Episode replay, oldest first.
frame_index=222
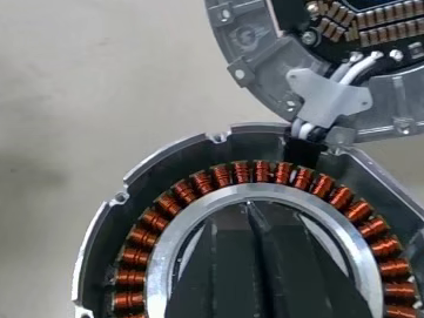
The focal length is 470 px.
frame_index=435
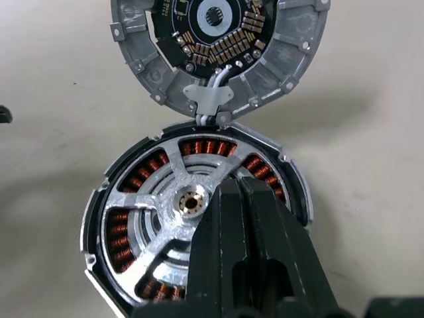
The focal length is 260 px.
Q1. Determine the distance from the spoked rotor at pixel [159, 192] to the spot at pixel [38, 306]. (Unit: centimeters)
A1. About 8.5 centimeters.

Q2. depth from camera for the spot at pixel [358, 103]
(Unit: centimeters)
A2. About 16.1 centimeters.

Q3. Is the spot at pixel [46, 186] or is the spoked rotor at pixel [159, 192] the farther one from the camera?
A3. The spot at pixel [46, 186].

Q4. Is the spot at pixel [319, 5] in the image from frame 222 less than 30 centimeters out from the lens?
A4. Yes.

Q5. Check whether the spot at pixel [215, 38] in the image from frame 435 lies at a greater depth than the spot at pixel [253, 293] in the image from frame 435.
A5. Yes.

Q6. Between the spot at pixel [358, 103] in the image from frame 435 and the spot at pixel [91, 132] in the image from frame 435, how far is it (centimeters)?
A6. About 18.1 centimeters.

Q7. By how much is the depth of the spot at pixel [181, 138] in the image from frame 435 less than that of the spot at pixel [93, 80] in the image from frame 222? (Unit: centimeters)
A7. 7.6 centimeters.

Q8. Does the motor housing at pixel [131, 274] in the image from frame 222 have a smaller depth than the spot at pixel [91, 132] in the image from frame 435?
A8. Yes.

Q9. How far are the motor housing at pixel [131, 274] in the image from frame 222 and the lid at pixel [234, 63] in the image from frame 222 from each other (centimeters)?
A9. About 6.5 centimeters.

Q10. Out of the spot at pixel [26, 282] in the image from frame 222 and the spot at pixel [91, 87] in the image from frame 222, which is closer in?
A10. The spot at pixel [26, 282] in the image from frame 222.

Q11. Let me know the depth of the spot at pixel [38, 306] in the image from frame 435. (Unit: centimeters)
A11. About 12.4 centimeters.

